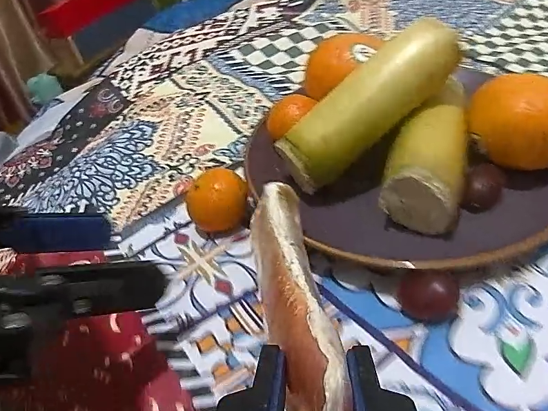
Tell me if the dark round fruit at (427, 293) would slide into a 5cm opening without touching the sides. Yes
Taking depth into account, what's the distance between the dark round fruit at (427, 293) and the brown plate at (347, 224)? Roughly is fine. About 6cm
